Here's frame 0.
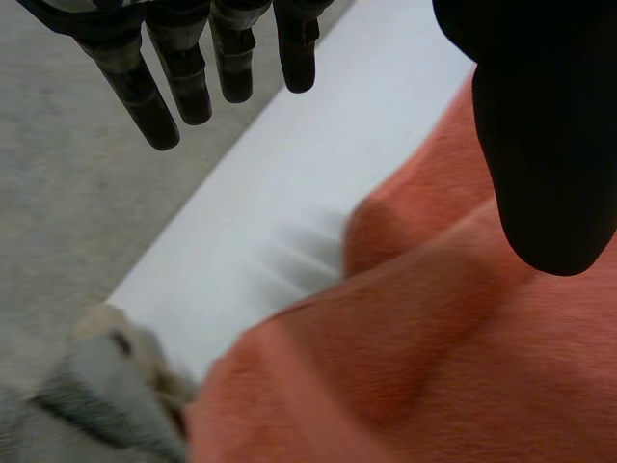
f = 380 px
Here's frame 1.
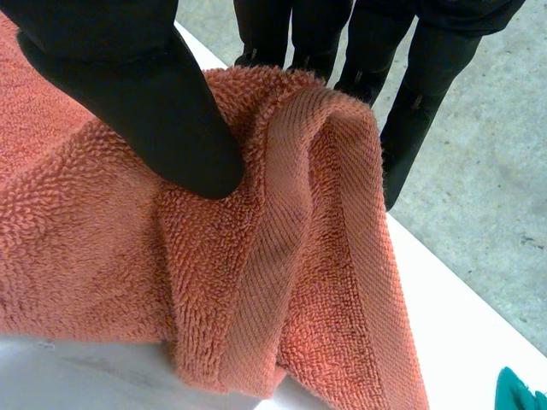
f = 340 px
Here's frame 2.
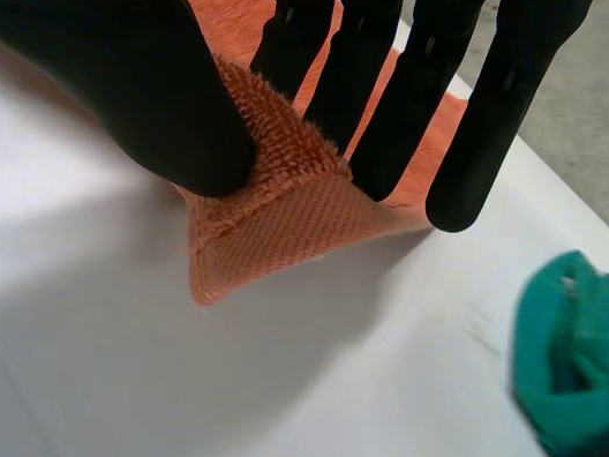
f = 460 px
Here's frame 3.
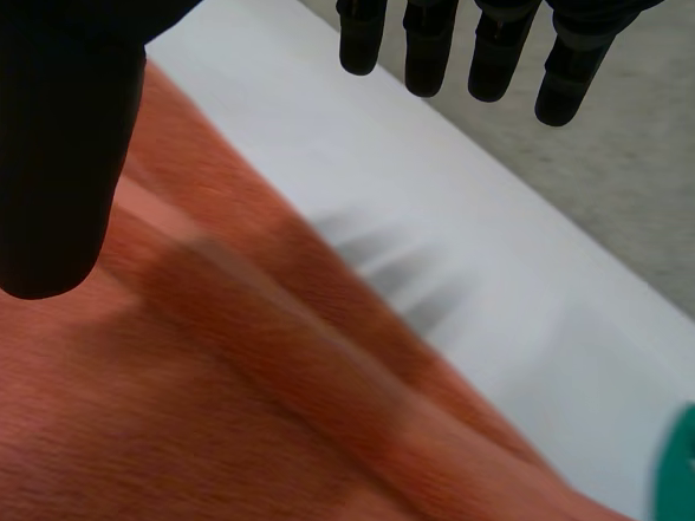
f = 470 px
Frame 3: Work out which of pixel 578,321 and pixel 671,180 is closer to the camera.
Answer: pixel 578,321
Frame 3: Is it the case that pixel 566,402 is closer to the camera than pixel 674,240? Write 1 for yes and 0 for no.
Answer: 1
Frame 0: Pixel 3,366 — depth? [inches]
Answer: 18.9 inches
